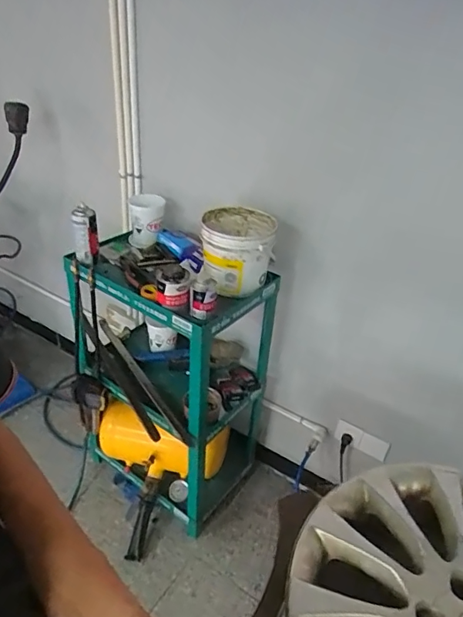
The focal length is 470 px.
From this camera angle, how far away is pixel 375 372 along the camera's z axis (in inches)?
58.25

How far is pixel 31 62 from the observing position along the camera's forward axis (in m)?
1.695

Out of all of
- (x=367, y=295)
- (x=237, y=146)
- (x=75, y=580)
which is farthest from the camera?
(x=367, y=295)

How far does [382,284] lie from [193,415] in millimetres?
632

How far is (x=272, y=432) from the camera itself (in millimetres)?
1775

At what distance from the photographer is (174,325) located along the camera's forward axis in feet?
3.907

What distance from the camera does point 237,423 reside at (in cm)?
172.6

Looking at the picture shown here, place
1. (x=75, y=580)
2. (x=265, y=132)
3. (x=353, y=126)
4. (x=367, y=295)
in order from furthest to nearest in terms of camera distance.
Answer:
(x=367, y=295), (x=265, y=132), (x=353, y=126), (x=75, y=580)

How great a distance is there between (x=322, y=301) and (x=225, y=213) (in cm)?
41.7

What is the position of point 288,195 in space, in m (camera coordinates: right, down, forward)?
(0.152, -0.303, 1.252)

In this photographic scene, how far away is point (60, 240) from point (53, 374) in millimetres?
695

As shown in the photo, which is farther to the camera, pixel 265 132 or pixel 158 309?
pixel 158 309

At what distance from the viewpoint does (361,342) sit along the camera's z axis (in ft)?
4.773

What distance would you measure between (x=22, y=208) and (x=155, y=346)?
927 mm

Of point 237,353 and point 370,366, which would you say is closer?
point 370,366

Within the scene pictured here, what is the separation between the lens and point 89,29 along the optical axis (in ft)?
4.817

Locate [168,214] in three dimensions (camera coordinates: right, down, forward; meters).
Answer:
(-0.217, -0.327, 1.621)

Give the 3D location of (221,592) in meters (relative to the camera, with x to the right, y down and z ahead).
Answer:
(-0.032, 0.884, 1.456)

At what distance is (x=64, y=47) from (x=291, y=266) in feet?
3.487

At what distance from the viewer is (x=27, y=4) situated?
1591 mm

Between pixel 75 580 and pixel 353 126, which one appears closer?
pixel 75 580

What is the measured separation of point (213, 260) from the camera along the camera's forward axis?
127.3 centimetres

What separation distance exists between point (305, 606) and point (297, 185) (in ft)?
3.059
